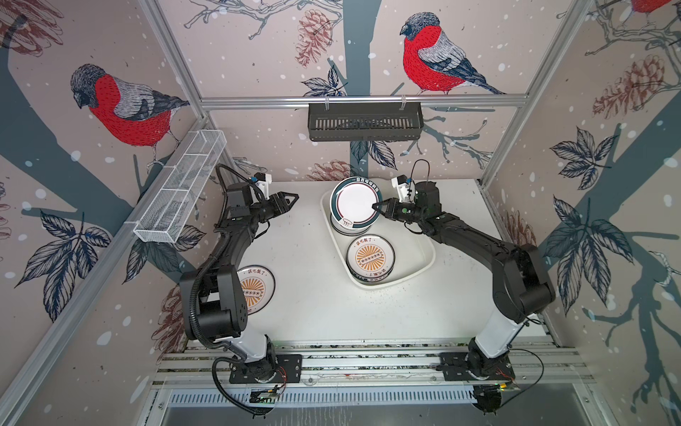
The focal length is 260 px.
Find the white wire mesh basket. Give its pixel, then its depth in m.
(181, 181), 0.812 m
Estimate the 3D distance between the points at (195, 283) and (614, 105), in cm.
99.8
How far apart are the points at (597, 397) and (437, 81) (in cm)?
106.0
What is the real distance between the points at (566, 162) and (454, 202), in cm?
44.7
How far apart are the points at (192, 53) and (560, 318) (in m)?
1.462
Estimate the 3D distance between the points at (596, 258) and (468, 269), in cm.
34.8
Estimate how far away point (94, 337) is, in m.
0.582
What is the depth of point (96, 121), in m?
0.596
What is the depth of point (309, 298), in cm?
88.4
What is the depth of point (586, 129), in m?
0.712
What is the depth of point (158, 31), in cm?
75.8
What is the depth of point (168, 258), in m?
0.813
